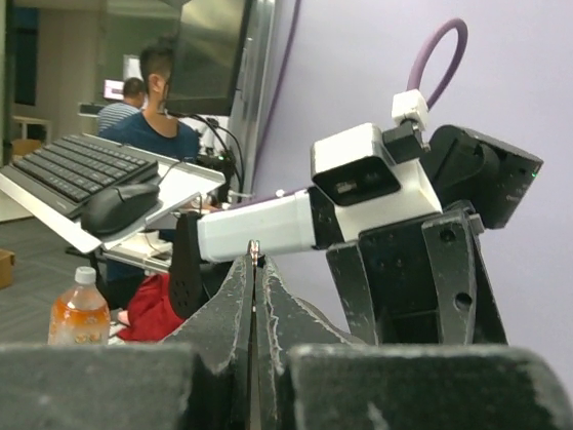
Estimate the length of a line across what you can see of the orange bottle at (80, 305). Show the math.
Actual span ~ 8.3 cm
Opposite edges: (52, 305), (107, 305)
Span in the image = 107 - 52 = 55 px
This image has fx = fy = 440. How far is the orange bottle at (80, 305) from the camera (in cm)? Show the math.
Depth = focal length * actual span / span in the image = 440 * 8.3 / 55 = 66.4 cm
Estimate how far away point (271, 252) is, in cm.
44.5
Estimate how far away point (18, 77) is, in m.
4.77
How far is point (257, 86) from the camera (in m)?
0.72
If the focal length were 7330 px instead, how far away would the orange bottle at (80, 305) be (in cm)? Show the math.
Depth = focal length * actual span / span in the image = 7330 * 8.3 / 55 = 1106.2 cm
